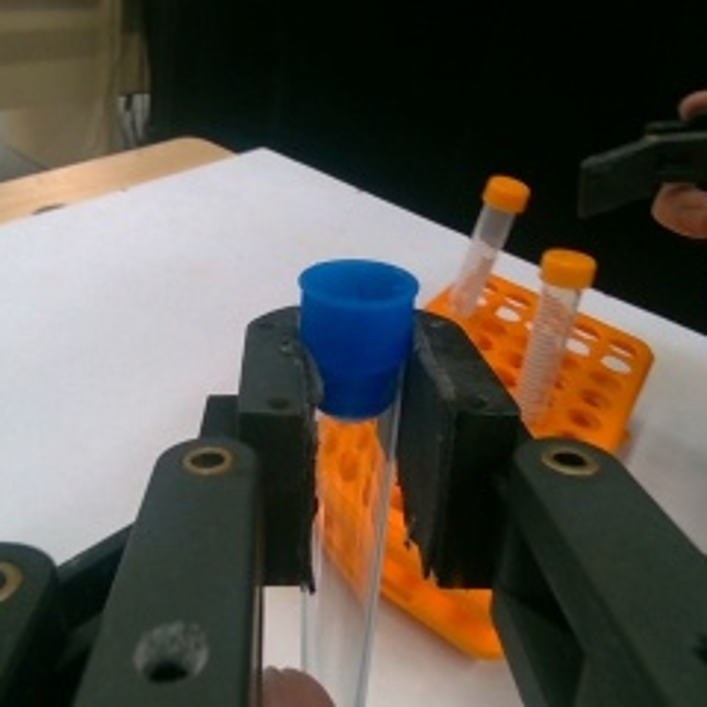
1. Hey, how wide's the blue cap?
16 mm.
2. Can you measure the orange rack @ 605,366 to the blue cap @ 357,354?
318 mm.
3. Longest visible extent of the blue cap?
25 mm.
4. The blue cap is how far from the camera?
94 mm.
